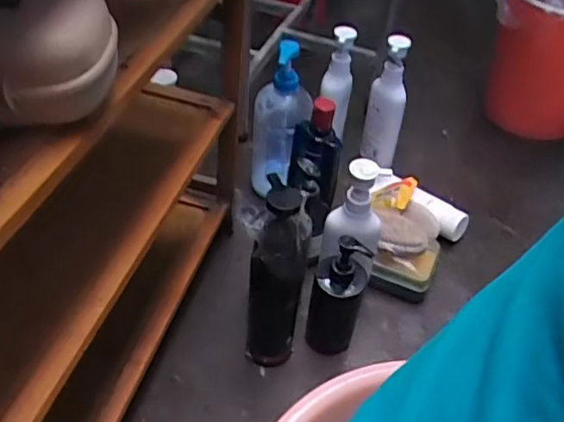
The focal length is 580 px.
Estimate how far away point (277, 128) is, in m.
0.84
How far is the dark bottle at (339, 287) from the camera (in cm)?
72.1
